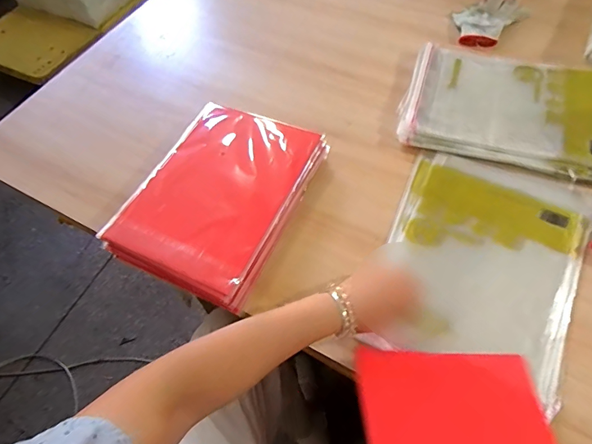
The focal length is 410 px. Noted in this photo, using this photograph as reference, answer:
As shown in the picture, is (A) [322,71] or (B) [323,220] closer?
(B) [323,220]

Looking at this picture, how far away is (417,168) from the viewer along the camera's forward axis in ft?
2.162

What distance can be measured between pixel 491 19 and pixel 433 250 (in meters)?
0.547

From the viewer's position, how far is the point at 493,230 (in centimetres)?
59.1

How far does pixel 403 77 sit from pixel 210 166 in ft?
1.293

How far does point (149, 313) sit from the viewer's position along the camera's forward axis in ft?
4.417

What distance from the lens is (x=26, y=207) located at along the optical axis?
1.498m

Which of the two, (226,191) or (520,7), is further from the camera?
(520,7)

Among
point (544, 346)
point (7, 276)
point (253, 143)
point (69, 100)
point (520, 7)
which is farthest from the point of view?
point (7, 276)

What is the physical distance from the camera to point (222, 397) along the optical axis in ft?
1.321

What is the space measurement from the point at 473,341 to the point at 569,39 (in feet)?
2.129

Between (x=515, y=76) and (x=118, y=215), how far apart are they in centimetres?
71.3

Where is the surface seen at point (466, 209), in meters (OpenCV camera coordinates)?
(0.248, -0.019, 0.611)

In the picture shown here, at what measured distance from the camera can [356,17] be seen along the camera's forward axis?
87.8 cm

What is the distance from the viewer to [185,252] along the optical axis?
55.3cm

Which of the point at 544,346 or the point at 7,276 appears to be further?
the point at 7,276

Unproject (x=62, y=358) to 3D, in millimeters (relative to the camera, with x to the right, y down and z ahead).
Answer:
(-730, 428, 1276)

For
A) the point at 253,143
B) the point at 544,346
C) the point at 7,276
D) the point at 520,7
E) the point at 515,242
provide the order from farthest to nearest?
the point at 7,276 > the point at 520,7 > the point at 253,143 > the point at 515,242 > the point at 544,346

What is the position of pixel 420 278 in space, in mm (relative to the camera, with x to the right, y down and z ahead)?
(172, 78, 576)

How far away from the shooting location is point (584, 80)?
0.717 metres

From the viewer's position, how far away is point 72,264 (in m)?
1.405

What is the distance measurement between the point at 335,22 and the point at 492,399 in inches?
29.64

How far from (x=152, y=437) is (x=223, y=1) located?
2.778 feet
